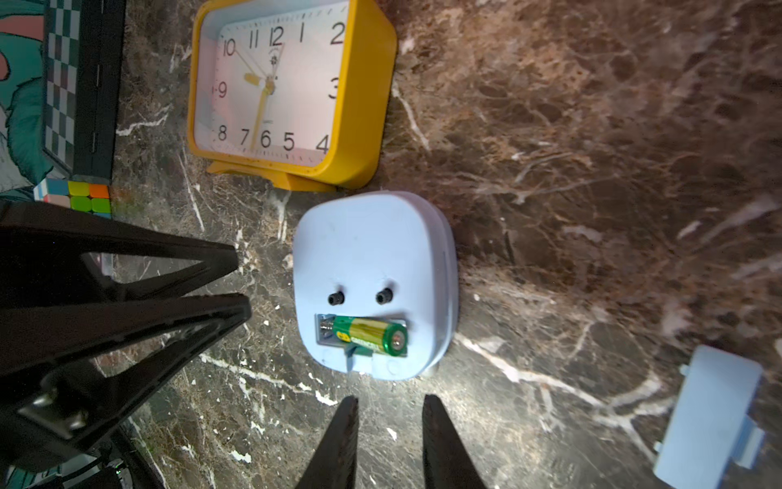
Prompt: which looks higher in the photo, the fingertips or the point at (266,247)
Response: The point at (266,247).

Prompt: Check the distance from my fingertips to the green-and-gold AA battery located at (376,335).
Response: 1.4 in.

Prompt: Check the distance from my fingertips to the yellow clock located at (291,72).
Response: 7.2 in.

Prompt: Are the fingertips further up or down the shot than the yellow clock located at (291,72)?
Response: Down.

